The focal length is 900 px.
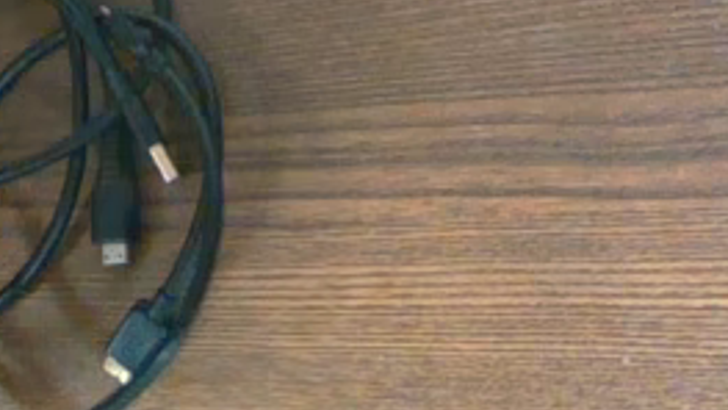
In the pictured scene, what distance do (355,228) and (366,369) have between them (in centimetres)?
4.1

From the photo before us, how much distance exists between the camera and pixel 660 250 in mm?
250

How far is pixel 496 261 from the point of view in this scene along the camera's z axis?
26.0cm

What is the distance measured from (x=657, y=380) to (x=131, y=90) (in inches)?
6.75

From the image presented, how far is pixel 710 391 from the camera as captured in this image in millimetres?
241

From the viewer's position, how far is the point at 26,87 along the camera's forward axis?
318 mm

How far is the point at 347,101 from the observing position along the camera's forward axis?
11.08 inches

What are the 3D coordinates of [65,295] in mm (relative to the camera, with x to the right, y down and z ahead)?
(-103, 31, 296)

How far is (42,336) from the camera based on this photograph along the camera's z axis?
11.65 inches

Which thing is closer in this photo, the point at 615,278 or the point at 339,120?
the point at 615,278

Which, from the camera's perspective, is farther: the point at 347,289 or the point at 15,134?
the point at 15,134

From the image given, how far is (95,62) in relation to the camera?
282 millimetres

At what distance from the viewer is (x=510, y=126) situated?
267mm

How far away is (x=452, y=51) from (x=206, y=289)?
0.10 meters

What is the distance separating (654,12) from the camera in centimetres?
26.2

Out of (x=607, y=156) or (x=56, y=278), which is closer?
(x=607, y=156)

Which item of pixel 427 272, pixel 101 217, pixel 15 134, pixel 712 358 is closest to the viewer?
pixel 712 358

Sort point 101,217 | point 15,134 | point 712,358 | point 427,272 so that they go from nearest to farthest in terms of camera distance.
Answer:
point 712,358 < point 427,272 < point 101,217 < point 15,134

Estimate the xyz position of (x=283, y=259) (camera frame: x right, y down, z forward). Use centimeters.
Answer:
(-2.6, 1.7, 27.7)

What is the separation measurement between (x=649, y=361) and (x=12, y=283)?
0.19m

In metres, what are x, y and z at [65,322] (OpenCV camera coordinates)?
(-0.102, 0.040, 0.294)

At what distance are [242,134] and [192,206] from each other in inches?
1.12

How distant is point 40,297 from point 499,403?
0.15 metres
